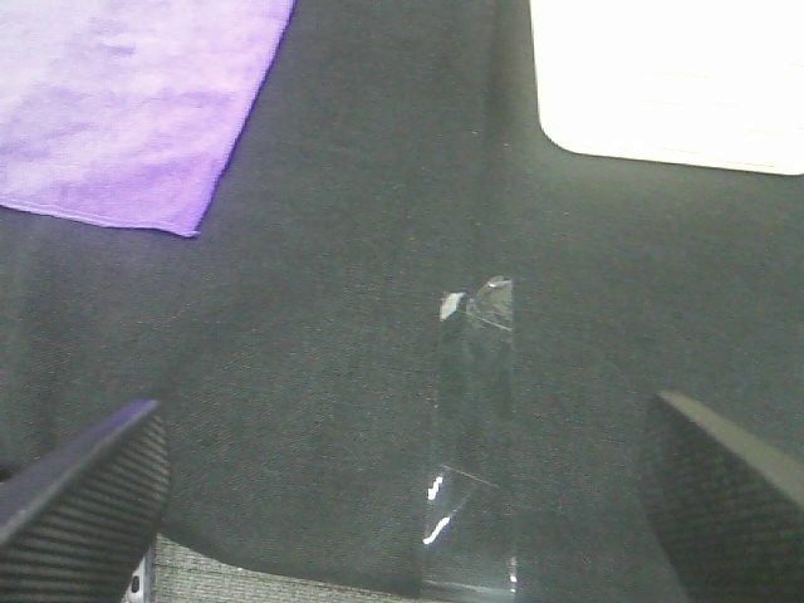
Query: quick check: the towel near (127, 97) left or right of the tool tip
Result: left
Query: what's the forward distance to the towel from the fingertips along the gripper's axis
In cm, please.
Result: 39.3 cm
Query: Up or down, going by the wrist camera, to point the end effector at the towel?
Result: up
